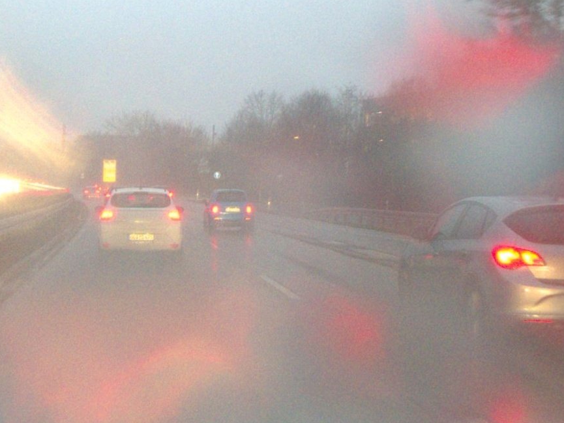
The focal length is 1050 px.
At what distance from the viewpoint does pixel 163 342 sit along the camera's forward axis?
19988 mm

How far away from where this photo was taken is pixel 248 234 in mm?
36610

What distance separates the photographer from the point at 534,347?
368 inches

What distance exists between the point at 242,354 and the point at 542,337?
2.64 m

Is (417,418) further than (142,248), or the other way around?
(142,248)

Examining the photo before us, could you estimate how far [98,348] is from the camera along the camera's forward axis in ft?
65.0

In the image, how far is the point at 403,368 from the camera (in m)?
9.44

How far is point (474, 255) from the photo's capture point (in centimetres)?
957

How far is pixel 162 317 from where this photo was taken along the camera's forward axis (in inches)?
791

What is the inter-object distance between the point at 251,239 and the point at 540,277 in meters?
27.4

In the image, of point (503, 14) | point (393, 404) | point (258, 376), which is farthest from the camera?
point (503, 14)

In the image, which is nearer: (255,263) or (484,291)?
(484,291)

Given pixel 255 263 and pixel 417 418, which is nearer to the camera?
pixel 417 418

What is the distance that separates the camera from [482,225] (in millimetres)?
9483

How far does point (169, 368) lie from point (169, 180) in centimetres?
342

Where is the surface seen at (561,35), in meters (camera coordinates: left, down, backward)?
(-8.26, -5.01, -32.31)

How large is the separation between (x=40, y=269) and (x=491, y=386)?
12.1m

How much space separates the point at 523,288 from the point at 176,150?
11.5m

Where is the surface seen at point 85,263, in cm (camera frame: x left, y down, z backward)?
(374, 95, -1980)

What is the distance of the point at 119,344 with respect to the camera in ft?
65.2

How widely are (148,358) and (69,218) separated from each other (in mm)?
2974

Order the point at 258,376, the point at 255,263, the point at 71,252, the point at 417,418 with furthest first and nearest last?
the point at 255,263, the point at 71,252, the point at 258,376, the point at 417,418

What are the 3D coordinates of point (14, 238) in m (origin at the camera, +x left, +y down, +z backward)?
(7.02, 0.69, -27.13)
